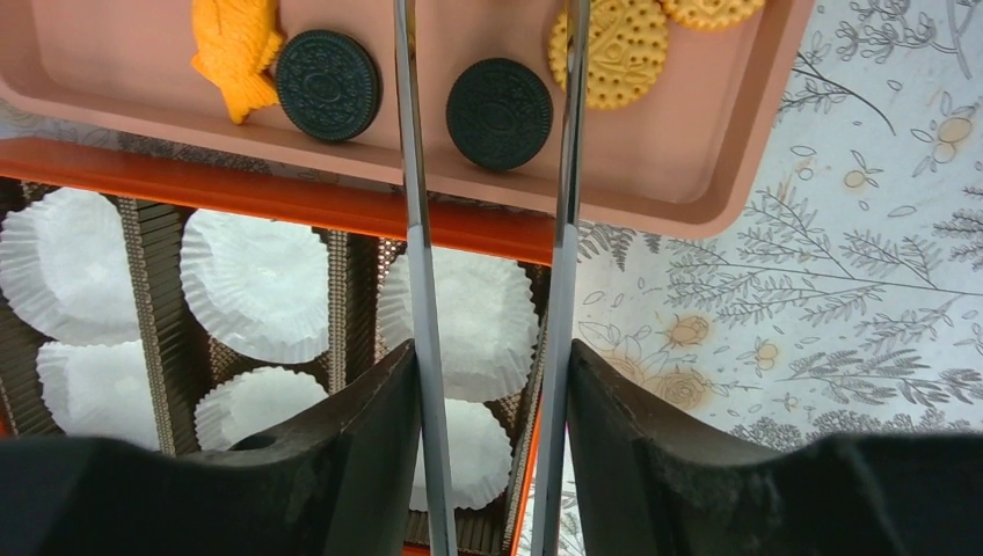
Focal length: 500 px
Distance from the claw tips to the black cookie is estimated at 11 cm.
